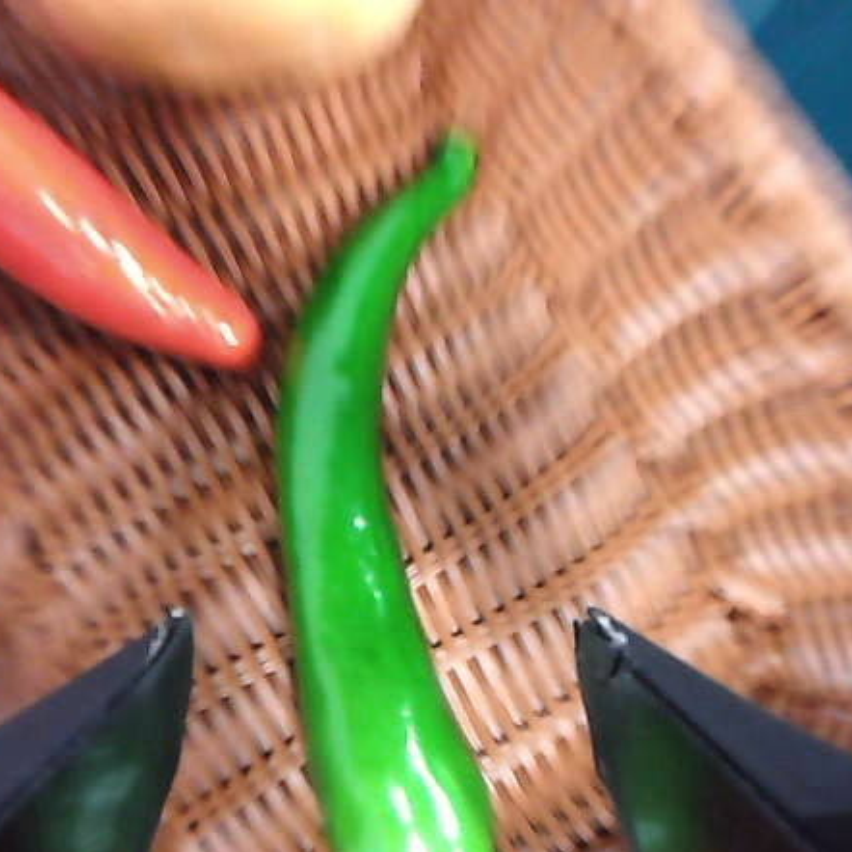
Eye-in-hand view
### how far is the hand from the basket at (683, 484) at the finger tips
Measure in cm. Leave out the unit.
9.8

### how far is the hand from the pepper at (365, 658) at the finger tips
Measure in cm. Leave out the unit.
4.0

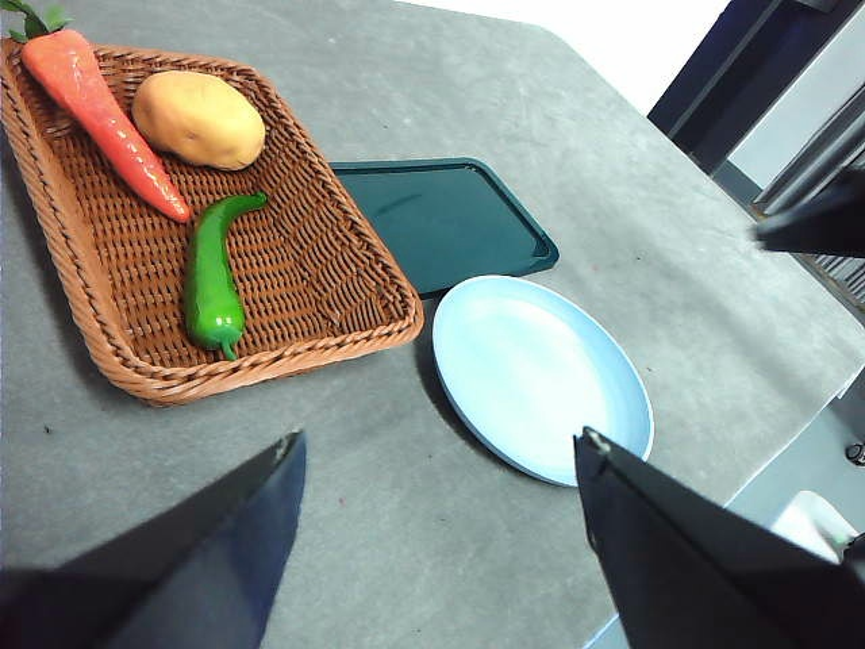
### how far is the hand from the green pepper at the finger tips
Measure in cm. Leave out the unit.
29.1

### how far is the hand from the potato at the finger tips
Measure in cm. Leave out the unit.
39.3

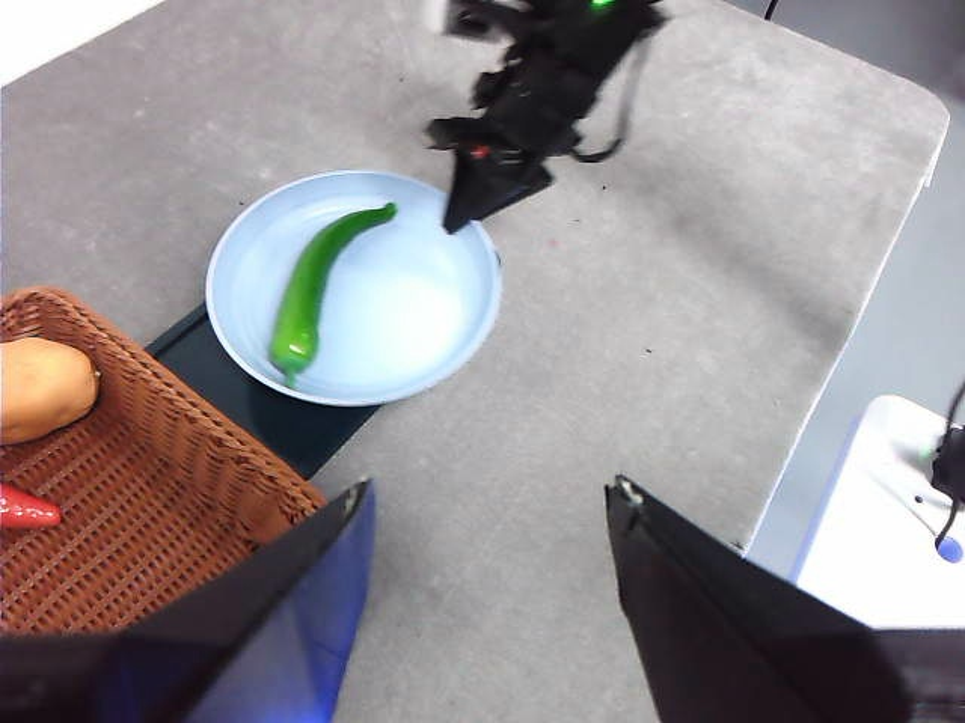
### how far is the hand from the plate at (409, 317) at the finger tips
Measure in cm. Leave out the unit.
43.1

